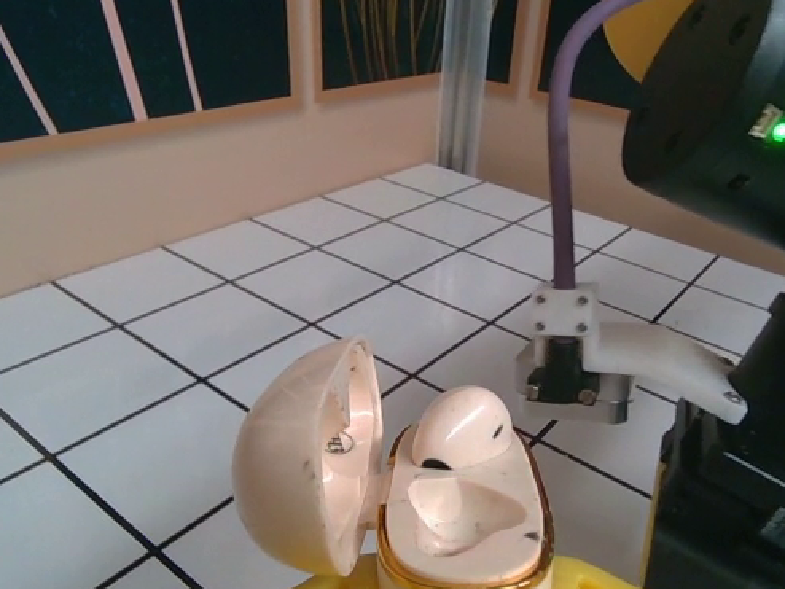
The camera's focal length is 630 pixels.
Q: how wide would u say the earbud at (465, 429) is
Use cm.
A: roughly 1.5 cm
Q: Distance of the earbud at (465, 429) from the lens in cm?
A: roughly 9.4 cm
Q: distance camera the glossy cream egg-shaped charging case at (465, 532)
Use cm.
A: roughly 8.3 cm
